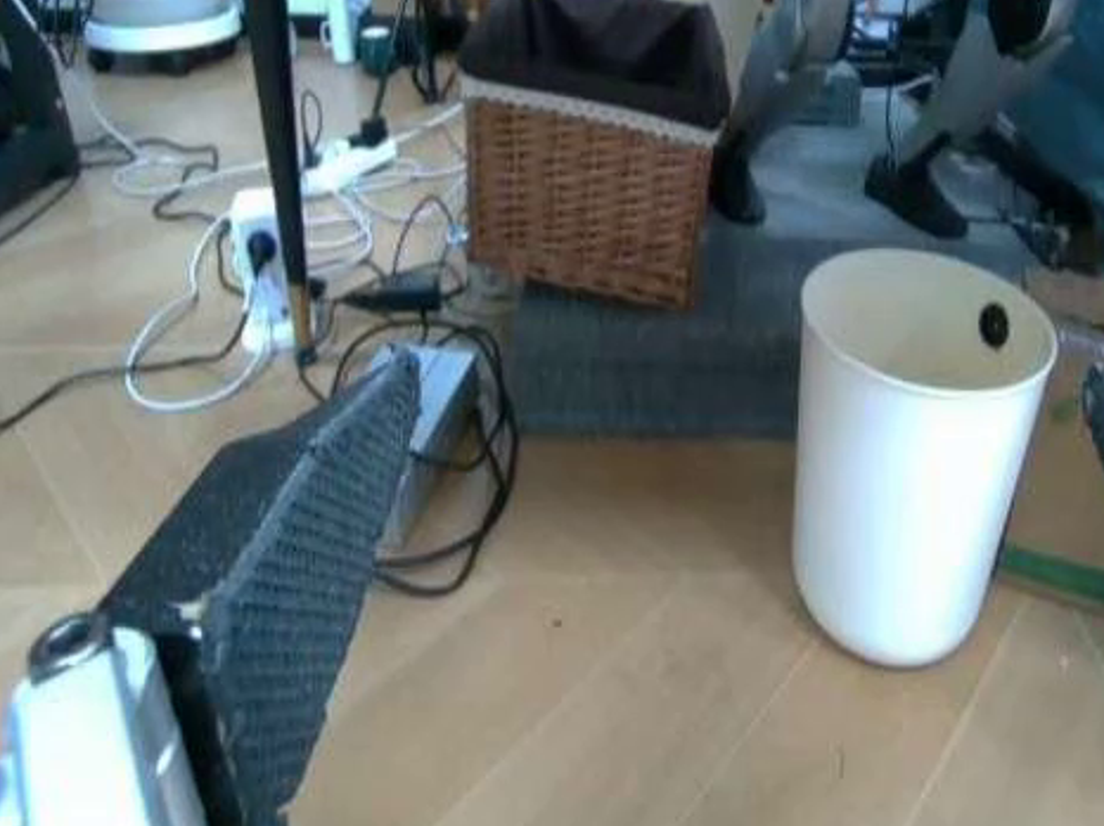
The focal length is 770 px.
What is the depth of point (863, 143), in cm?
158.0
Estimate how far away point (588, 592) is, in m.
0.814
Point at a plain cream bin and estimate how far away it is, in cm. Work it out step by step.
Pixel: (913, 446)
Opposite edges: (797, 454), (1022, 462)
Size in the image = √((1022 - 797)² + (462 - 454)²) = 225 px
True size ≈ 19.5 cm
Depth = focal length × true size / size in the image = 770 × 19.5 / 225 = 66.7 cm
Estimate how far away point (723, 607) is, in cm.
80.7
